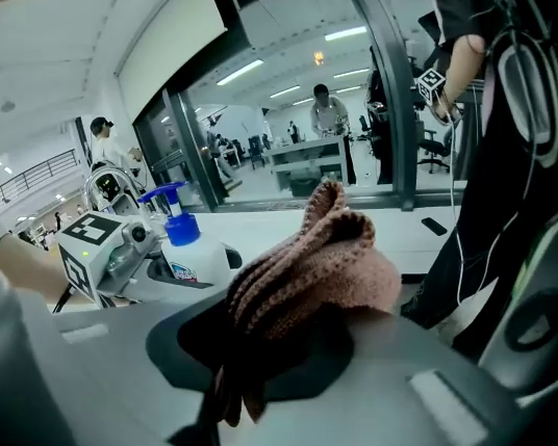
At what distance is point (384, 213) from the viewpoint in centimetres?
92.3

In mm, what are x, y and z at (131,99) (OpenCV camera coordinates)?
(-1716, -1452, 1025)

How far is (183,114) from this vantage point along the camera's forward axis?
3.694 ft

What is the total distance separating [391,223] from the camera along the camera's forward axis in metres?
0.84

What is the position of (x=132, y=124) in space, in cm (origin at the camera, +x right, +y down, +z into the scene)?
(-188.3, -126.7, 127.6)

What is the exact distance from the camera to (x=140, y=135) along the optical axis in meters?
1.40

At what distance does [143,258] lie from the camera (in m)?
0.13

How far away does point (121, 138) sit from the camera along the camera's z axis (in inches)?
48.09

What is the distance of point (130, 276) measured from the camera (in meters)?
0.11

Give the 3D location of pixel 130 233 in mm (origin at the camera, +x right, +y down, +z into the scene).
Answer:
(-158, 16, 126)

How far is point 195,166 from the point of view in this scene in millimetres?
1325

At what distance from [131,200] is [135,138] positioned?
44.28 inches

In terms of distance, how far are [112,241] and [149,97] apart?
1.91m

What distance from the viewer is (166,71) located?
767 mm
